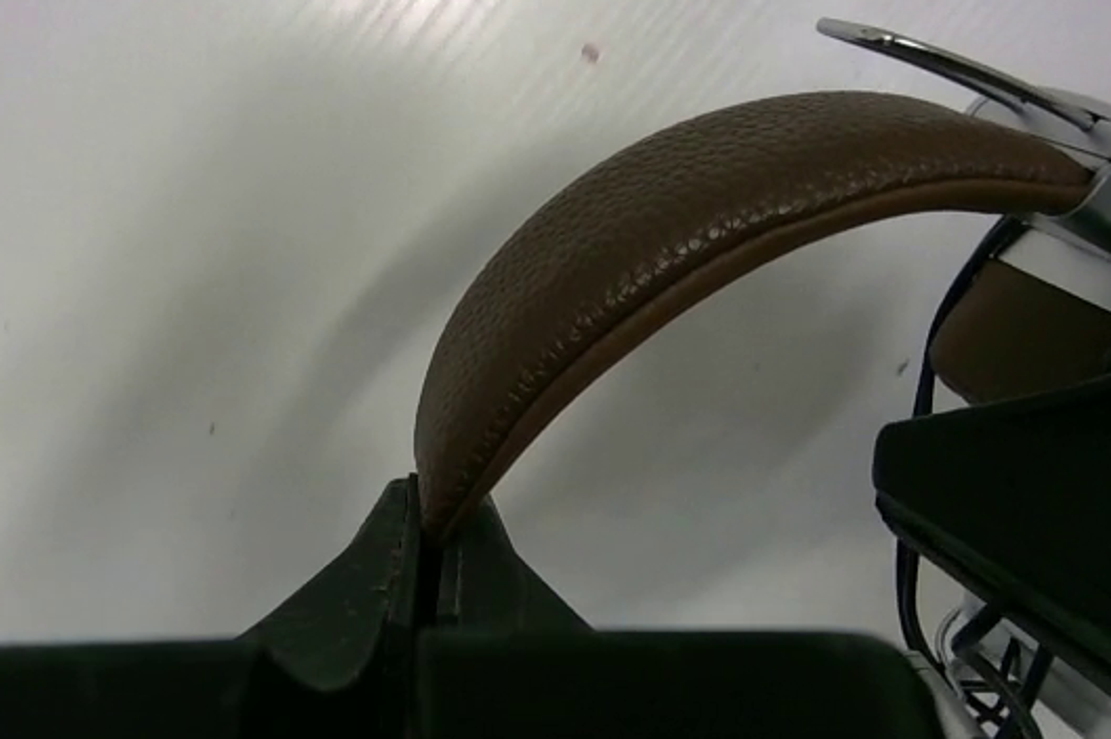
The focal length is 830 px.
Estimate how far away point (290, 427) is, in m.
0.239
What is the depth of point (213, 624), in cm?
25.8
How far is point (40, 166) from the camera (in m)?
0.205
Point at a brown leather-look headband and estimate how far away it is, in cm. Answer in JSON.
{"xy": [752, 181], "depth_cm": 9.9}
